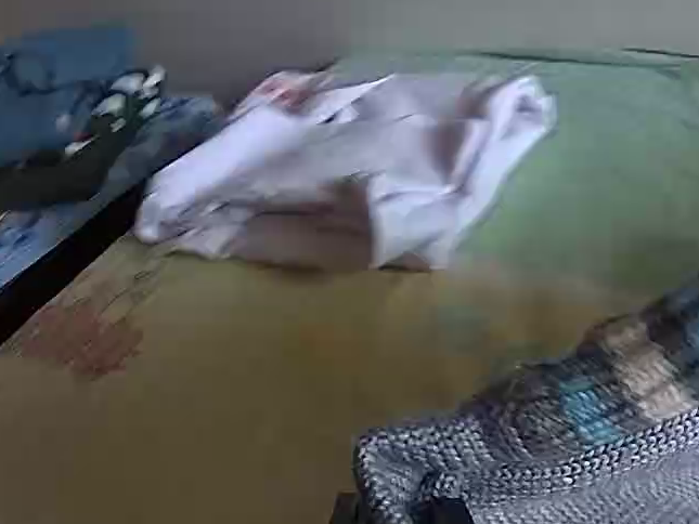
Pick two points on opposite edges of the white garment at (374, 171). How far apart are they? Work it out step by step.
Physical span ≈ 23.4 cm
Opposite edges: (160, 171), (510, 171)
Span in the image = 510 − 160 = 350 px
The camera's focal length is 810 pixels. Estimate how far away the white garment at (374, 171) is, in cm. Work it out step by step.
Depth = focal length × physical span / span in the image = 810 × 23.4 / 350 = 54.2 cm
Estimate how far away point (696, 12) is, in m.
0.555
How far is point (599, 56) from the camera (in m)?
0.618
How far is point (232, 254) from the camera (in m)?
0.515
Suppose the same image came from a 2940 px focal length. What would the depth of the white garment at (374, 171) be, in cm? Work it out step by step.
Depth = focal length × physical span / span in the image = 2940 × 23.4 / 350 = 196.6 cm
